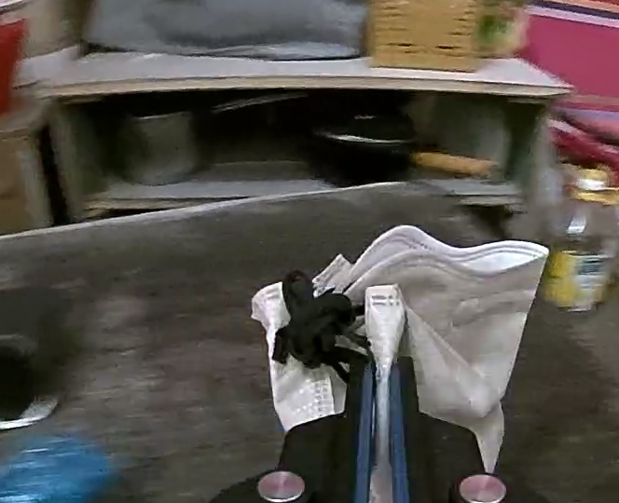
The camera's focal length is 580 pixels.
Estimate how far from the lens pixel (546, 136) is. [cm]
80.3 cm
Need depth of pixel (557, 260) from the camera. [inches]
43.5 in
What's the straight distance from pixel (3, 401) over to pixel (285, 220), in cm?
27.2 cm
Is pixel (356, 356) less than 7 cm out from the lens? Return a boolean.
false
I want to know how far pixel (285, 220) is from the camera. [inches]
18.9 in
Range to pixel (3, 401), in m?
0.282 m
